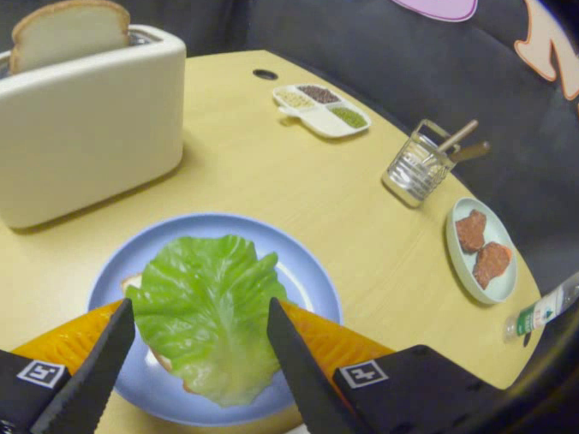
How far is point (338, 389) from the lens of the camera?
0.07 metres

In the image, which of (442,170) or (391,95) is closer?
(442,170)

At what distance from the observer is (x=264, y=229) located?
0.841 ft

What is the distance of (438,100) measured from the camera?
52.1 cm

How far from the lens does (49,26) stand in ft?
0.28

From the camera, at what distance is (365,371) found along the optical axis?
0.08m

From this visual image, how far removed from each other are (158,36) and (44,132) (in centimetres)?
13.9

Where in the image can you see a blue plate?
(316, 282)

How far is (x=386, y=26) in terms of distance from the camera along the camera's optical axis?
0.47 m

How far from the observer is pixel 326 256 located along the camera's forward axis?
311 mm

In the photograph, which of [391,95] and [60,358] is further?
[391,95]

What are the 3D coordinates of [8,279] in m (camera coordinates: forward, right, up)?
(0.161, -0.257, -0.079)

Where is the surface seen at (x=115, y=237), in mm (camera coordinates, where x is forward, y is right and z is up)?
(235, -167, -26)

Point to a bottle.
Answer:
[547, 305]

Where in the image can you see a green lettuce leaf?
(205, 312)

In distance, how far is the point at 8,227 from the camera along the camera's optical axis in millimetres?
185

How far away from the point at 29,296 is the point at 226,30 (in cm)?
85.7

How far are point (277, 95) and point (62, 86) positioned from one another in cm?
39.1

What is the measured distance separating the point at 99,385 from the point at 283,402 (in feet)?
0.54

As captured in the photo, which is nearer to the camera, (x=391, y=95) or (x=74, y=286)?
(x=74, y=286)

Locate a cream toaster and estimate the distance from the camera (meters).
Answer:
(68,132), 0.153 meters
